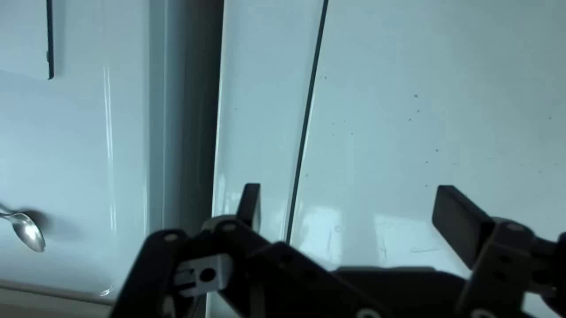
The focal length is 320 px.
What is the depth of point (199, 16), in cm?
30.2
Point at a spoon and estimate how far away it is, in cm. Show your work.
Pixel: (26, 230)
Edges: (8, 209), (44, 249)
Apparent span = √((44 - 8)² + (249 - 209)²) = 54 px
Actual span ≈ 5.7 cm
Distance = focal length · actual span / apparent span = 320 · 5.7 / 54 = 33.8 cm
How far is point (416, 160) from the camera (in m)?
0.31
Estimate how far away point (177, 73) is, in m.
0.31
